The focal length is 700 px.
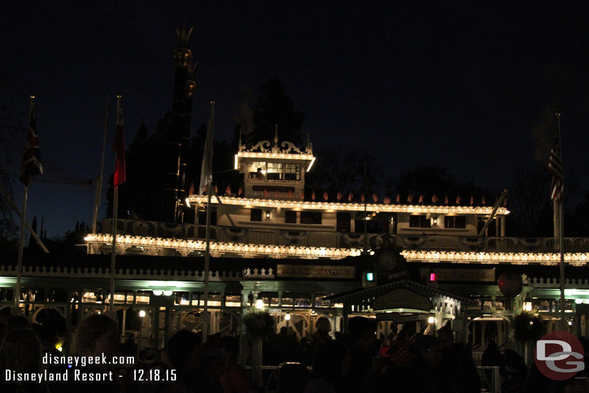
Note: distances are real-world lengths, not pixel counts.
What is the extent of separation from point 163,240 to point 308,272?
14931 mm

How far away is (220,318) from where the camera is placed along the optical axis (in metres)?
32.3

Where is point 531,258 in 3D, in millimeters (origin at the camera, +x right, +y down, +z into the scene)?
(13465, 3502, 39502)

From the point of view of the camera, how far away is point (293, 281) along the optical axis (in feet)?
81.3

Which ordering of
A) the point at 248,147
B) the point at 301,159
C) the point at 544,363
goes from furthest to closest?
the point at 248,147, the point at 301,159, the point at 544,363

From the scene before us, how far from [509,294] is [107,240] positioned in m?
21.2

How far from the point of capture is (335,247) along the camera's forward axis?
39.4 meters

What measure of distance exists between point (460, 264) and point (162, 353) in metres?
20.7

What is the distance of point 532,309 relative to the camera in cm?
2575

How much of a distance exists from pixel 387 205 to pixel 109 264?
21028 mm

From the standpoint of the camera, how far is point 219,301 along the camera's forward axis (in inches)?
1202

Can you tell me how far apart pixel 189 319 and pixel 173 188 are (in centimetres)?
2062

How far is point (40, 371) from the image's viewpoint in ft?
17.3

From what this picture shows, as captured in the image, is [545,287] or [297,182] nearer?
[545,287]

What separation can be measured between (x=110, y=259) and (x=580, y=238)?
2669 cm

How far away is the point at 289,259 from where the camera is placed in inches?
1033

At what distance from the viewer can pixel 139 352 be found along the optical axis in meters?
16.3

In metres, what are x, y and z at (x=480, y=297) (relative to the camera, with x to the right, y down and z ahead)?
(6.99, 3.77, 26.13)

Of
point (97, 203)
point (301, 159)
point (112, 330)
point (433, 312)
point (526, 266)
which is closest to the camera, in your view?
point (112, 330)

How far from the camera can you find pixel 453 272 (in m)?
25.1

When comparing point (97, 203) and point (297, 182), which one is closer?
point (97, 203)

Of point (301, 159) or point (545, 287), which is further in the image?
point (301, 159)

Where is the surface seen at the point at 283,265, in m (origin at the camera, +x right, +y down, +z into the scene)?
(-0.40, 2.46, 24.72)
